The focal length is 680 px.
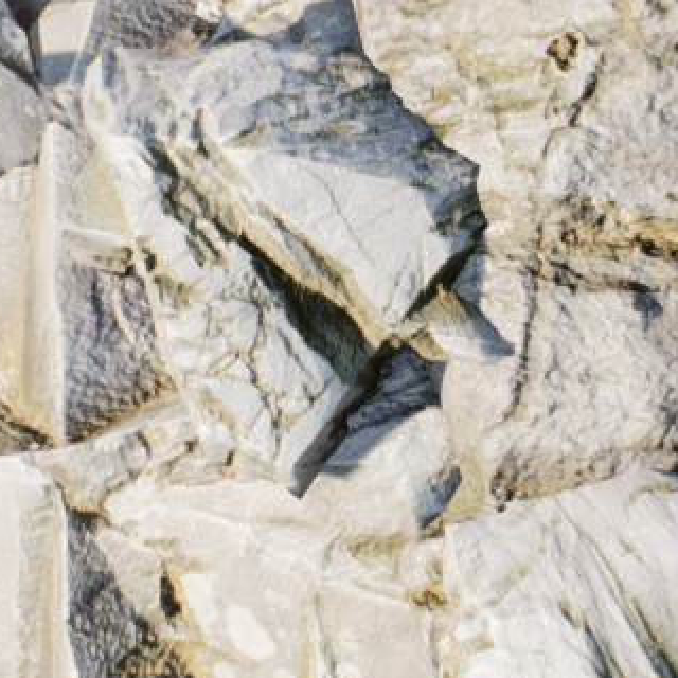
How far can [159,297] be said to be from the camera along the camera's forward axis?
9.08 m

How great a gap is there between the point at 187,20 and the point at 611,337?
25.9 ft

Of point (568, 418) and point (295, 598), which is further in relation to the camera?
point (295, 598)

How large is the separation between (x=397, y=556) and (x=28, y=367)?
252 inches

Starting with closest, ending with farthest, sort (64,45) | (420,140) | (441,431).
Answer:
(420,140) < (441,431) < (64,45)

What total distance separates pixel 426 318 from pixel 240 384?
2.52m

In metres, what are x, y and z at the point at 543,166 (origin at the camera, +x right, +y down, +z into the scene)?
(2.44, -2.08, 7.79)

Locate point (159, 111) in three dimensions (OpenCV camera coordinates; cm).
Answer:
(-245, -315, 898)

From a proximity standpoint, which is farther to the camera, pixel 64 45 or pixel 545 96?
pixel 64 45

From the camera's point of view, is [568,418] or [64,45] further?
[64,45]

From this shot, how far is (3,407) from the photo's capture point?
1144 centimetres

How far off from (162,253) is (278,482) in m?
3.47

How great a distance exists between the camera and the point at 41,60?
1084 centimetres

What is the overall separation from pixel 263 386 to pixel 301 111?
3595mm

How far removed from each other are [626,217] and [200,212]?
5259mm

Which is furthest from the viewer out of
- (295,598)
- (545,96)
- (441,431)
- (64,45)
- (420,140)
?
(64,45)

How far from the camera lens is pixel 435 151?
8362 mm

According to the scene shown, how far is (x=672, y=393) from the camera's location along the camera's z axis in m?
7.81

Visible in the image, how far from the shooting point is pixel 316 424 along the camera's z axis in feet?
28.7

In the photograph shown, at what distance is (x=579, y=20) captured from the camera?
742 centimetres

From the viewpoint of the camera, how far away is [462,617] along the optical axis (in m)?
8.55

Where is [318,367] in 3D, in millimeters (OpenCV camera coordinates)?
(-240, 298, 8674)

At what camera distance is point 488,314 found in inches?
328
